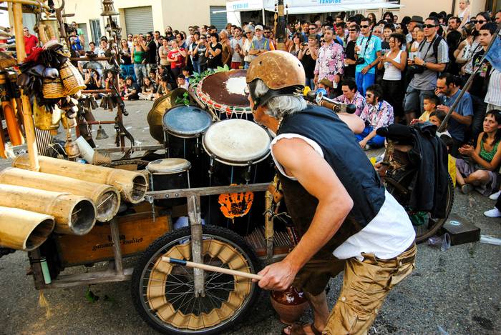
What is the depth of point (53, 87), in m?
2.639
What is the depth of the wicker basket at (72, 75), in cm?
268.6
